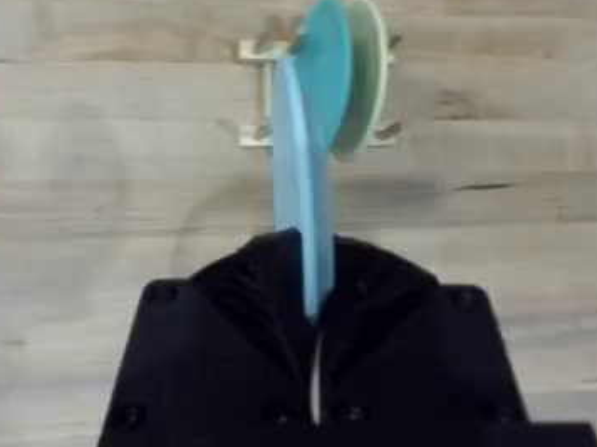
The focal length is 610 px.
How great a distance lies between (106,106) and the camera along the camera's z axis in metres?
0.472

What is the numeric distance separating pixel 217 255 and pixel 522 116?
0.287 m

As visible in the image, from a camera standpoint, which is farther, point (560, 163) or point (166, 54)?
point (560, 163)

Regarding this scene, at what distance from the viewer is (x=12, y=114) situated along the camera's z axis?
46.1 cm

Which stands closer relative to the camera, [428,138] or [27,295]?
[27,295]

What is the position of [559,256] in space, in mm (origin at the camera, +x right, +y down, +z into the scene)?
(226, 29, 530)

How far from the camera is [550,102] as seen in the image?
0.532 m

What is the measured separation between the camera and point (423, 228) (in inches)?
20.10

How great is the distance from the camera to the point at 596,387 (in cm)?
53.3

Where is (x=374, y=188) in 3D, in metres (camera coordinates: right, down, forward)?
(0.063, -0.029, 0.504)

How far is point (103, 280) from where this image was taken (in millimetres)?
469

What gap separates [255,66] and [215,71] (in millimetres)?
32

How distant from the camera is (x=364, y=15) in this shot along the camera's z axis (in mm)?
403

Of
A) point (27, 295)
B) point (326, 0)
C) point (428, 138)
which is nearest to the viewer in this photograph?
point (326, 0)

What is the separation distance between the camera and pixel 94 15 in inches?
18.55

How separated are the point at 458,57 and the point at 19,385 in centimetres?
43.5

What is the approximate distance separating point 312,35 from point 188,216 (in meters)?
0.167

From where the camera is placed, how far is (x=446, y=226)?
514 mm

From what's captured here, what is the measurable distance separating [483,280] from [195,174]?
0.255 metres

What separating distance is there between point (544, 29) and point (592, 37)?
0.156 feet

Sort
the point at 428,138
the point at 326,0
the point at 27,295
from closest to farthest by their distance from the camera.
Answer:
the point at 326,0 → the point at 27,295 → the point at 428,138

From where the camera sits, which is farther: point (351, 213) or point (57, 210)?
point (351, 213)

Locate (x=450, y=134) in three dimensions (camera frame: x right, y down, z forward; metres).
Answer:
(0.128, -0.076, 0.516)
